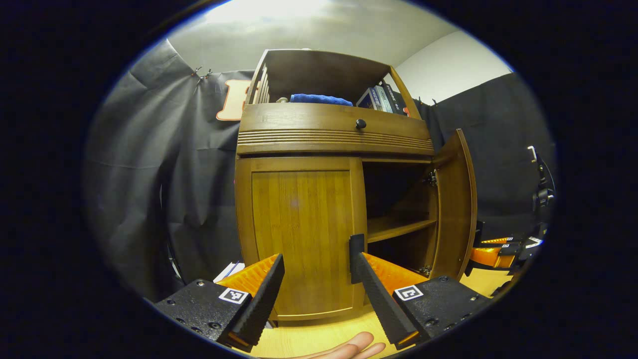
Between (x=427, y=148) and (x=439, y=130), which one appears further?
(x=439, y=130)

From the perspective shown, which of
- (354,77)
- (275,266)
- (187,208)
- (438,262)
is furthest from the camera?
(354,77)

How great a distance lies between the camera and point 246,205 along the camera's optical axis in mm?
271

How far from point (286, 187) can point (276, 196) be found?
0.089 feet

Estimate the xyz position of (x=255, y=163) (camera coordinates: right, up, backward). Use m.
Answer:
(-0.119, 0.041, -0.286)

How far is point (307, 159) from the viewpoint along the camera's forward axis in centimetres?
31.1

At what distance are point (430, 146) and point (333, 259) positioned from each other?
44.5cm

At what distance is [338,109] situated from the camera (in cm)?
35.3

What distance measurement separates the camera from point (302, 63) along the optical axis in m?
0.481

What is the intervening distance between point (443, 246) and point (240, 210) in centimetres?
54.2

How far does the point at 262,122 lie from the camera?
0.998 feet

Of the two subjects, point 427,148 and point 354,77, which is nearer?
point 427,148

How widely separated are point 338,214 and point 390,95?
22.32 inches

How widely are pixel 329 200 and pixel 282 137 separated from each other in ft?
0.559

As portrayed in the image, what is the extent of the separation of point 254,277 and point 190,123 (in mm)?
771

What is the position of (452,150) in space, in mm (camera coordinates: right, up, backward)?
(362, 98, -307)

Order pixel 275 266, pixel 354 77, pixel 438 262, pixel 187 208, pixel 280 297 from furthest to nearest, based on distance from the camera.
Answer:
pixel 354 77 > pixel 187 208 > pixel 438 262 > pixel 280 297 > pixel 275 266

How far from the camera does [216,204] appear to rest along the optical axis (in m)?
0.566

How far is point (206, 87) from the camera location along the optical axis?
0.558 m

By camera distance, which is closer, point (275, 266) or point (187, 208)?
point (275, 266)

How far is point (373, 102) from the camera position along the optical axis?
529mm

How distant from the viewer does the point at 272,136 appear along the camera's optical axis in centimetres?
30.1

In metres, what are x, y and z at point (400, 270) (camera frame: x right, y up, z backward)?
(0.067, -0.082, -0.099)
